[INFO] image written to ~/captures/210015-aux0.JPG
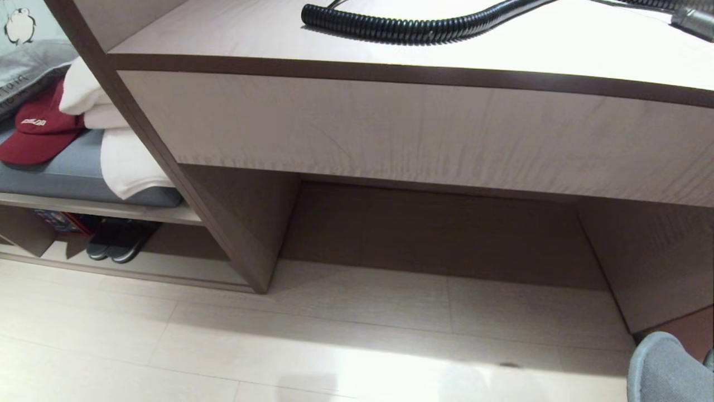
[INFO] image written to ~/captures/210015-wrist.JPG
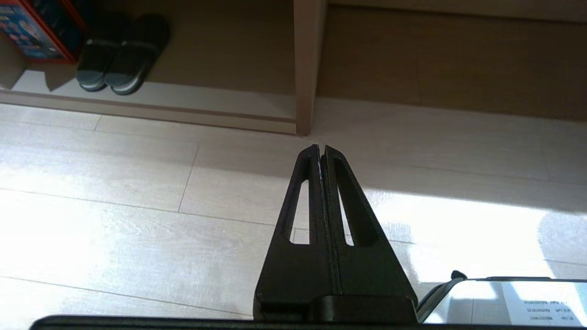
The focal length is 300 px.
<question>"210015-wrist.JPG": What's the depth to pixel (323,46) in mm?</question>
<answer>931 mm</answer>
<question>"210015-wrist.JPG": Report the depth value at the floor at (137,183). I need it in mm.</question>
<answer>763 mm</answer>
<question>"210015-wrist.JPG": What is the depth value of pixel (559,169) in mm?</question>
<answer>745 mm</answer>
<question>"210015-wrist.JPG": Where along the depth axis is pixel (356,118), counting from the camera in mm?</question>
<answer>824 mm</answer>
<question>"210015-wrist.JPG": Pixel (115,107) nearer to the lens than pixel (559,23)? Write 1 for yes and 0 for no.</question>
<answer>1</answer>
